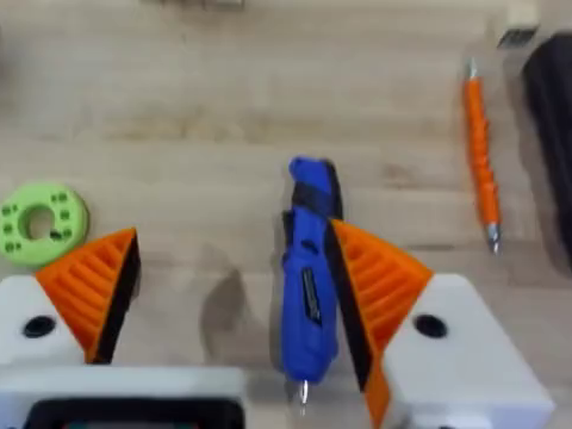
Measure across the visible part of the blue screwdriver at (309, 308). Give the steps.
Real span ≈ 22.0 cm
Opposite edges: (306, 404), (314, 160)
Span in the image = √((314 - 306)² + (404 - 160)²) = 244 px
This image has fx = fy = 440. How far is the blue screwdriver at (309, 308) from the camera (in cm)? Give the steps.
Distance from the camera = focal length × real span / span in the image = 440 × 22.0 / 244 = 39.7 cm
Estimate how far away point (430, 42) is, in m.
0.487
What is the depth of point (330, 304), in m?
0.370
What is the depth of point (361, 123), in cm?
46.0
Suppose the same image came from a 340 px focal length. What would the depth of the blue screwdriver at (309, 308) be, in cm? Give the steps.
Distance from the camera = focal length × real span / span in the image = 340 × 22.0 / 244 = 30.7 cm
